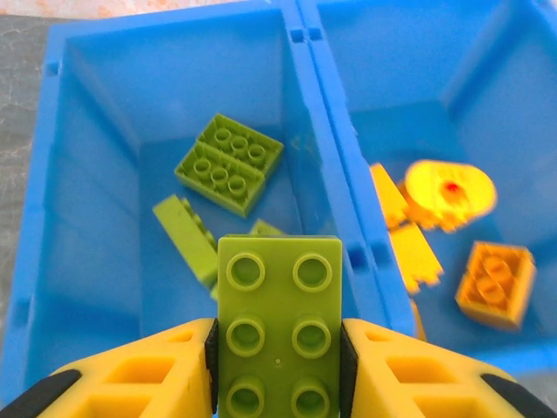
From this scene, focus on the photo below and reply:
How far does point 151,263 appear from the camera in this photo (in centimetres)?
25.9

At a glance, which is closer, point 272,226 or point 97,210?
point 97,210

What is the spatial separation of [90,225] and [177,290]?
8.2cm

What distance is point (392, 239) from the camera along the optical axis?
0.245m

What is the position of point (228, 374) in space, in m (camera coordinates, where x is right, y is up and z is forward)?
(-0.011, -0.041, 0.084)

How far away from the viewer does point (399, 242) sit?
0.801 feet

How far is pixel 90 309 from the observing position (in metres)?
0.181

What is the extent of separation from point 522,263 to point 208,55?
24.9 cm

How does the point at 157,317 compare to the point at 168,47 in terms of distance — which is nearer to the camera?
the point at 168,47

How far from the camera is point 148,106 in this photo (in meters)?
0.264

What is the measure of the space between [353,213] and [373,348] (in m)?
0.088

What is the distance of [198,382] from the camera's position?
7.0 cm

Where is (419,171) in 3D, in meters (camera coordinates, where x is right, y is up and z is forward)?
(0.105, 0.028, 0.248)

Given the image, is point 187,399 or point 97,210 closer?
point 187,399

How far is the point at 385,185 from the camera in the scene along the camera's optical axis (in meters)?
0.247

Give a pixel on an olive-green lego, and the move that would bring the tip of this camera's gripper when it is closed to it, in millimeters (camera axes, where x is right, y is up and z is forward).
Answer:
(278, 326), offset (0, 6, -10)

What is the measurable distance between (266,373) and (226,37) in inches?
8.15

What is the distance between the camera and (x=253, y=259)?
0.275 feet
